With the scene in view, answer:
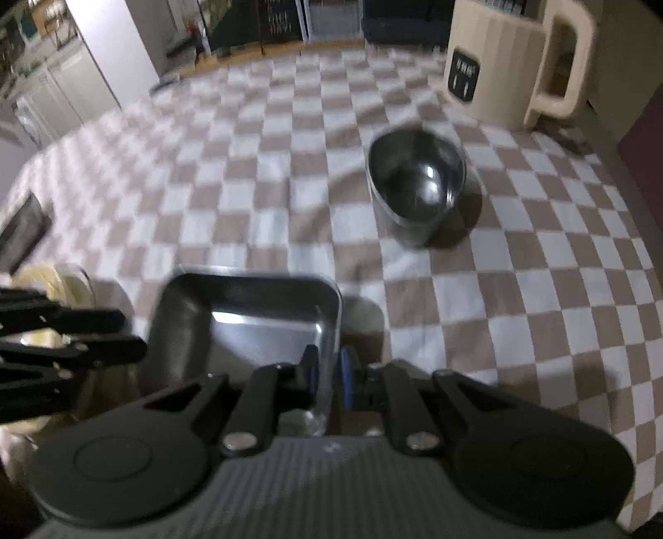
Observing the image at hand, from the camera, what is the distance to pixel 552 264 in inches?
8.86

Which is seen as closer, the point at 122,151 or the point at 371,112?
the point at 371,112

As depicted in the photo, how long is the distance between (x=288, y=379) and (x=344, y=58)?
50.6cm

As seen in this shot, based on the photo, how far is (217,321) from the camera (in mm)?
211

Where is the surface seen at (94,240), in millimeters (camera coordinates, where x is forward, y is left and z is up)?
(294, 292, 50)

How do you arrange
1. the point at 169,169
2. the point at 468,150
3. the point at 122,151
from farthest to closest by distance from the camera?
the point at 122,151
the point at 169,169
the point at 468,150

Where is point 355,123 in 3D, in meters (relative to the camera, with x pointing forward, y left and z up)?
(0.323, -0.027, 0.182)

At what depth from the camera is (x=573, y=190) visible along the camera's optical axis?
258 mm

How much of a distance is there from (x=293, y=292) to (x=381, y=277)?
7.8 centimetres

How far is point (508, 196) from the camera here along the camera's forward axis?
0.853 ft

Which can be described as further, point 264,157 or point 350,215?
point 264,157

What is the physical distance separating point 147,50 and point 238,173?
6.760 ft

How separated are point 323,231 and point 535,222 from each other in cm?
20.3

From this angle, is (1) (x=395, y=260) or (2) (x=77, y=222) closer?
(1) (x=395, y=260)

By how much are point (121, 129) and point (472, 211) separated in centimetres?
56.6

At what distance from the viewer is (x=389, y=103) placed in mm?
337

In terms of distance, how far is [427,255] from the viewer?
0.239 meters

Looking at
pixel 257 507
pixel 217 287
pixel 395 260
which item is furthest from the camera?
pixel 395 260

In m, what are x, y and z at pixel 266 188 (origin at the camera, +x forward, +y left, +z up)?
(0.290, 0.065, 0.091)

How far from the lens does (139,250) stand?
0.276m

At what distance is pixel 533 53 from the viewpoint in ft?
0.665

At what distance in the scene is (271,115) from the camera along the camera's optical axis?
34.8cm

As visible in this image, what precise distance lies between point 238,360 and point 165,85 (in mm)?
2132
